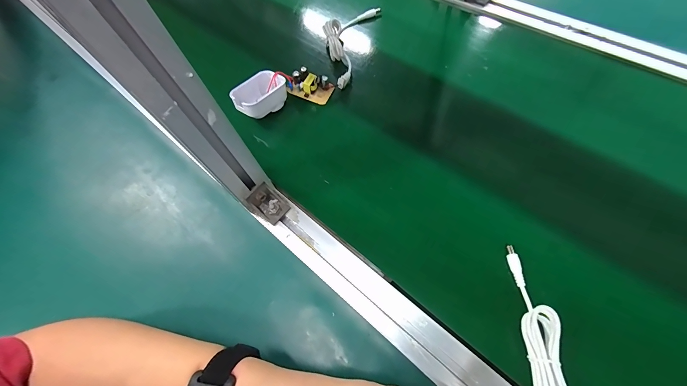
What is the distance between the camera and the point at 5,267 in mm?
535

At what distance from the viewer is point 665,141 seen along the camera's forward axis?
1.298 feet

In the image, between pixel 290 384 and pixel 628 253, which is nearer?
pixel 290 384

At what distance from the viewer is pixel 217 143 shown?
27.3 centimetres

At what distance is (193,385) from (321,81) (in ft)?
1.181

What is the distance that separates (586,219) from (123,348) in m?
0.556

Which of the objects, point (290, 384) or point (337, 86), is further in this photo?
point (337, 86)

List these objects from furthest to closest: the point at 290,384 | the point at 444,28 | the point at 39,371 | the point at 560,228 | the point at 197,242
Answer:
1. the point at 444,28
2. the point at 560,228
3. the point at 197,242
4. the point at 39,371
5. the point at 290,384

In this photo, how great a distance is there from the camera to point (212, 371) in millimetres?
220

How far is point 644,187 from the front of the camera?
40.7 centimetres

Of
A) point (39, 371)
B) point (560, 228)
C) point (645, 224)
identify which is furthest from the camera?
point (560, 228)

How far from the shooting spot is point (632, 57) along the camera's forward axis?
16.21 inches

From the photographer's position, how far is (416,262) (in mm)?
497

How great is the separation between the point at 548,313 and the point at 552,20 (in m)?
0.419

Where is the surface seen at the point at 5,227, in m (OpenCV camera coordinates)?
(-0.588, 0.060, 0.547)

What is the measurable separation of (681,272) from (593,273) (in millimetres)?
82

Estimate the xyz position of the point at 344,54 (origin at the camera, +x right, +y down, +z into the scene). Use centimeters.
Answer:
(0.1, -20.0, 45.3)

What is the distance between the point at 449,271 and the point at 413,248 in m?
0.065

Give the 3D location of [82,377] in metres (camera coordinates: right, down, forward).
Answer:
(-0.190, 0.135, 0.229)

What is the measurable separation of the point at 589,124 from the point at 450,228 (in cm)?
24.2

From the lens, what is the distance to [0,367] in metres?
0.220

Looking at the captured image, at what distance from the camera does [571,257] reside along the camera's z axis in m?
0.443

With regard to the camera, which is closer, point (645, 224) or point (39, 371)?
point (39, 371)
